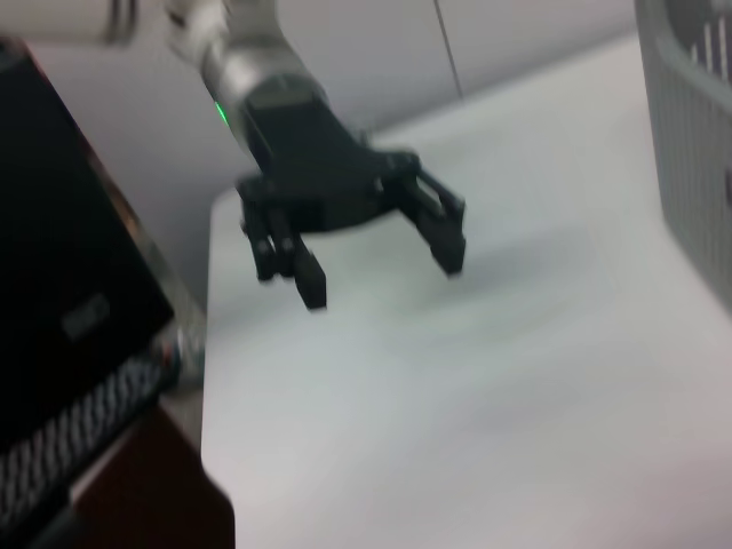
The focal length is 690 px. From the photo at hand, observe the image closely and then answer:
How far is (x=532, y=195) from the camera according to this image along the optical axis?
0.58 metres

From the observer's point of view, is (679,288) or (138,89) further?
(138,89)

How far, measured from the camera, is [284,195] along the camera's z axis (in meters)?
0.37

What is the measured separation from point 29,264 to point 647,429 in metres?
0.56

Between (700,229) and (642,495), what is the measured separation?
158 millimetres

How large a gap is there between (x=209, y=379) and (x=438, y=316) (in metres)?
0.18

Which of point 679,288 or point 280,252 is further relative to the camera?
point 679,288

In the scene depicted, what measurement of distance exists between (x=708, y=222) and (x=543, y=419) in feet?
0.47

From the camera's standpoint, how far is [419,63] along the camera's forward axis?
761mm

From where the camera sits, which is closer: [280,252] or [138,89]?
[280,252]

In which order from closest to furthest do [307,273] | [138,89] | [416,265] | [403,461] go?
[307,273] → [403,461] → [416,265] → [138,89]

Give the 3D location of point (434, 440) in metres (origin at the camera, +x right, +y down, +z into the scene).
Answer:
(0.037, 0.097, 0.413)

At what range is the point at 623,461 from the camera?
0.36m

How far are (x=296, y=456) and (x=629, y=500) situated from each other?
7.80 inches

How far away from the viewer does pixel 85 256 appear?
0.70 metres

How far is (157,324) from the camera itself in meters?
0.80

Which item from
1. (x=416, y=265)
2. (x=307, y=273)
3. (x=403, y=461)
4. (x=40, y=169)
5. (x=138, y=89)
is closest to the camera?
(x=307, y=273)

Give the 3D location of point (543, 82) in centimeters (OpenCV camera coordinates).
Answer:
(18.0, -20.4, 73.1)

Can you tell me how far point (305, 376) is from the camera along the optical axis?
49.4cm

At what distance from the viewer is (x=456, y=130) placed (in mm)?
711

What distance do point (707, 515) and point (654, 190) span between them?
0.896 feet

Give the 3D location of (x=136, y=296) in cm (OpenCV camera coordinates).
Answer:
(-25.8, 2.1, 76.1)

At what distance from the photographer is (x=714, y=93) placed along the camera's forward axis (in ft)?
1.04
